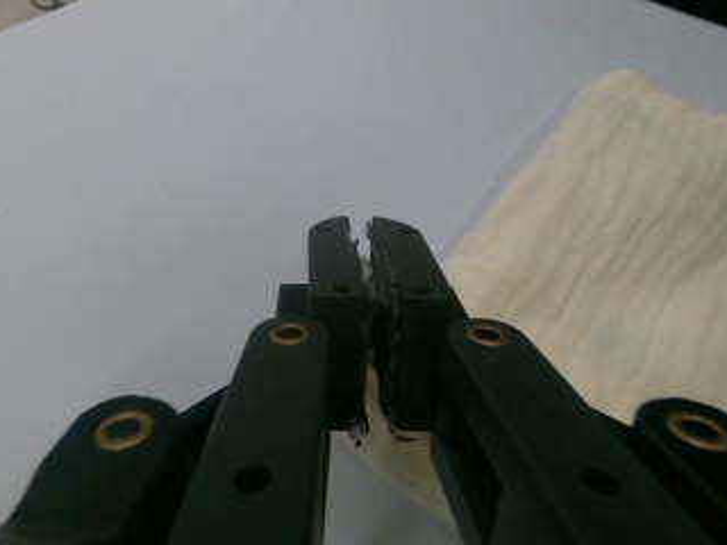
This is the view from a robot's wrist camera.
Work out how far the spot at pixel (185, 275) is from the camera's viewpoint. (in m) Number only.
0.178
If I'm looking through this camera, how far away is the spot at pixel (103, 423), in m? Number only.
0.059
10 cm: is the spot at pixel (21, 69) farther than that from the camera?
yep
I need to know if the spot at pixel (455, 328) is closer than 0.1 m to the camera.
yep
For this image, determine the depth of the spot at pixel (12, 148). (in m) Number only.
0.211
